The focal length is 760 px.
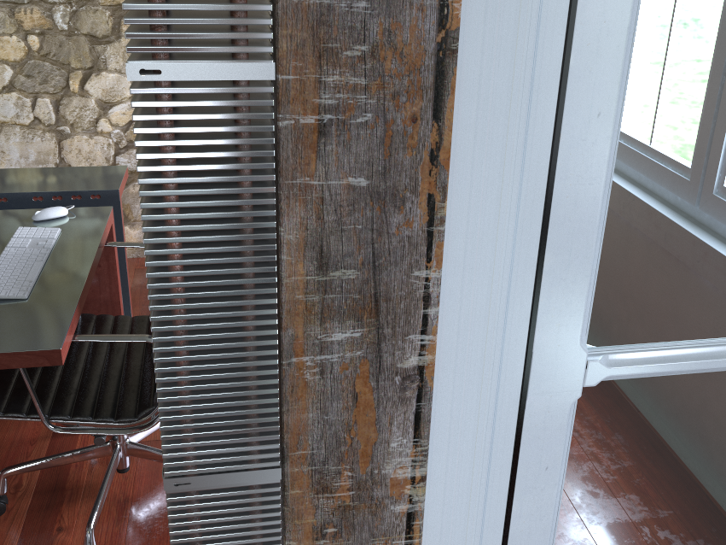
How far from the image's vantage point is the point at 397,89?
626 mm

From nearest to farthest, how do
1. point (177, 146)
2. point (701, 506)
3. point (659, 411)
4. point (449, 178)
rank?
point (177, 146), point (449, 178), point (659, 411), point (701, 506)

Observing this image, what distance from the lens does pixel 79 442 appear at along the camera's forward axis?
2.49 metres

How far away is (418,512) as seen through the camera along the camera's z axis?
831 millimetres

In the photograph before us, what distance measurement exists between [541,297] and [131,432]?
1430mm

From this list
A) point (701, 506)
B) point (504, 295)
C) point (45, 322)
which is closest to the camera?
point (504, 295)

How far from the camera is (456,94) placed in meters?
0.64

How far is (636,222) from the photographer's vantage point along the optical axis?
0.75 m

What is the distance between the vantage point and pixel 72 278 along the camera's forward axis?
1.93 m

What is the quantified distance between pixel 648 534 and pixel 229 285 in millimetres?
618

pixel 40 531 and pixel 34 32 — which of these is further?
pixel 34 32

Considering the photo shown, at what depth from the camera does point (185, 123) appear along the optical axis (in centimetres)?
61

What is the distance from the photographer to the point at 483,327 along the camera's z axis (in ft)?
2.47

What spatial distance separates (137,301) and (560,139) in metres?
2.96

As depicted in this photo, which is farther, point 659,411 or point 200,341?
point 659,411

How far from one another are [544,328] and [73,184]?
85.6 inches

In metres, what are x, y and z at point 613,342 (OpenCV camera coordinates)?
(0.27, 0.07, 0.81)

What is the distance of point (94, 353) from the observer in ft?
7.05

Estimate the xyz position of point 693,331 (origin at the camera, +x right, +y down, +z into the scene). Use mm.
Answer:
(355, 62, 819)

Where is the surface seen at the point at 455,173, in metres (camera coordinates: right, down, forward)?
(0.08, -0.09, 0.68)

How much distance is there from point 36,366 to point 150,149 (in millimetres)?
1186

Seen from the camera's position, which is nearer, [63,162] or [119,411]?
[119,411]

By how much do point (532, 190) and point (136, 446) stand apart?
1.83m
